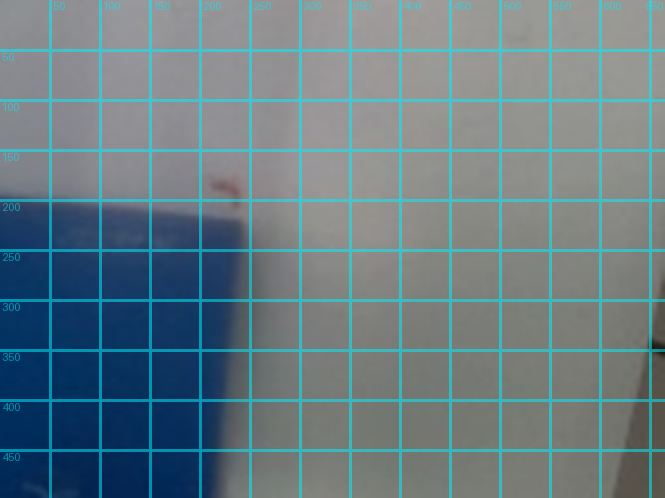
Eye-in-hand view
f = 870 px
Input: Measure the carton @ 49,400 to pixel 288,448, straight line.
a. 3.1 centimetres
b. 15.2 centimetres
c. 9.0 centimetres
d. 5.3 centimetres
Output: b.
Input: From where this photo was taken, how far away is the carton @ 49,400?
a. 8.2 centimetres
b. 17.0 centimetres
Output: b.
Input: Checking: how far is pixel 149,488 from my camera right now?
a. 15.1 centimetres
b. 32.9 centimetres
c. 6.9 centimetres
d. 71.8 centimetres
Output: a.
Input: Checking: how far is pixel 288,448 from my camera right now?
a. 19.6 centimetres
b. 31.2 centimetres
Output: b.
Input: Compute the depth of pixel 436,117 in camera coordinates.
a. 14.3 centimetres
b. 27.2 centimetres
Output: b.
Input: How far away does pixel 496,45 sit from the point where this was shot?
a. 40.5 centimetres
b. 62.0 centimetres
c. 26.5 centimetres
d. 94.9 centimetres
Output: c.
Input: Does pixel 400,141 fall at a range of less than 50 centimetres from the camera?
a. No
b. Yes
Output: b.
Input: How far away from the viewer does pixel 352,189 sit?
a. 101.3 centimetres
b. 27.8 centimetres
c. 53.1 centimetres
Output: b.
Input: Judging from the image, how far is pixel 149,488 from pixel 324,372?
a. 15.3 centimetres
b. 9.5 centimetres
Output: a.
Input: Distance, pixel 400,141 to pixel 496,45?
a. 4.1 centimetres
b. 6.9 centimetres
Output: a.
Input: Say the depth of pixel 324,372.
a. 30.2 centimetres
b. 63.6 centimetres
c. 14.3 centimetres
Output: a.
